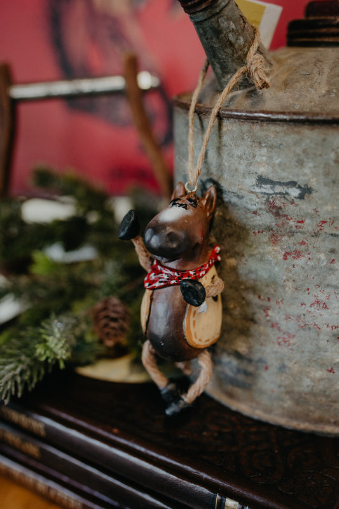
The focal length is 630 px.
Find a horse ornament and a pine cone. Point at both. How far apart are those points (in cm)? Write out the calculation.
Horse ornament: at (179, 291), depth: about 33.8 cm
Pine cone: at (110, 321), depth: about 42.2 cm
Gap in the image plane: about 5.1 cm
Depth gap = 42.2 - 33.8 = 8.4 cm
Distance = sqrt(gap in the image plane^2 + depth gap^2) = sqrt(5.1^2 + 8.4^2) = 9.8 cm
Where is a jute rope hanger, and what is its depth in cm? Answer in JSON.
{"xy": [259, 83], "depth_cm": 32.5}
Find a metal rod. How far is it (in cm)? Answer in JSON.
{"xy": [79, 87], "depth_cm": 51.2}
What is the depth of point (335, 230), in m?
0.323
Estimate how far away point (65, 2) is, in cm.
63.7
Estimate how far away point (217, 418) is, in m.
0.382
